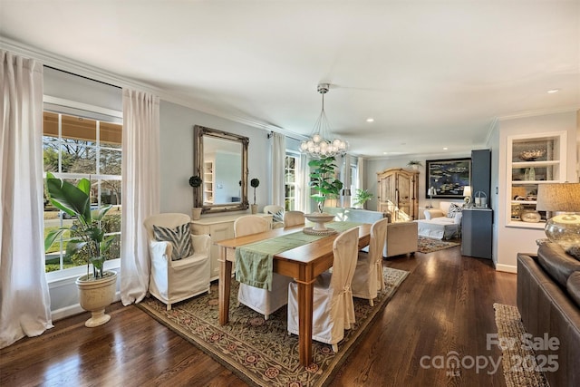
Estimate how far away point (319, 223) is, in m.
2.678
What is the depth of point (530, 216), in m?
3.781
